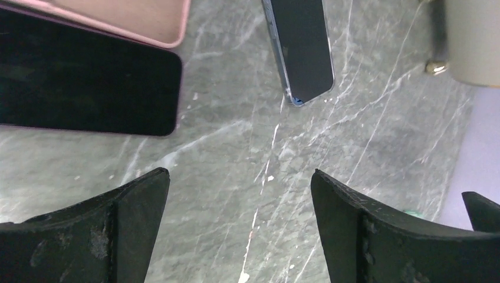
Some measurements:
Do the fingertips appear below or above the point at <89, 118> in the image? Below
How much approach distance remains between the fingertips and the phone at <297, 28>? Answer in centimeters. About 18.0 cm
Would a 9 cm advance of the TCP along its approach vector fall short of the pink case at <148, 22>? Yes
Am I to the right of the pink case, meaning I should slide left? Yes
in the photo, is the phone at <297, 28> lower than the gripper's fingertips No
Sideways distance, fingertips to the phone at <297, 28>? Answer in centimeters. 5.4 cm to the right
